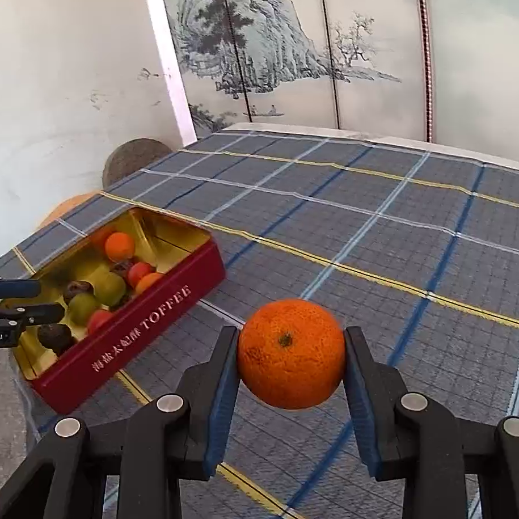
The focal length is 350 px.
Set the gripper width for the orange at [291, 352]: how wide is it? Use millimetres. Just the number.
33
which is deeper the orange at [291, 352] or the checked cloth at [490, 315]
checked cloth
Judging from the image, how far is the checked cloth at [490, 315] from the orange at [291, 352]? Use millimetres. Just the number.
246
